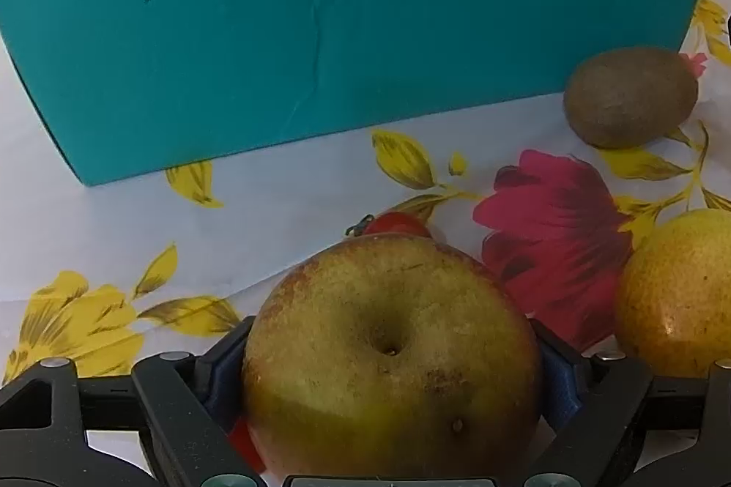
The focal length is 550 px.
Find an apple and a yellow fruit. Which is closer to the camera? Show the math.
Apple: pixel (390, 359), depth ≈ 10.0 cm
Yellow fruit: pixel (707, 289), depth ≈ 12.5 cm
Compare the depths: 10.0 < 12.5
Closer: apple
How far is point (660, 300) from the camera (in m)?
0.13
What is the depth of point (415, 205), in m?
0.20
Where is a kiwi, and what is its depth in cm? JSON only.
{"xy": [626, 97], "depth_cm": 19.7}
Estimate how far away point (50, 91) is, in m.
0.16
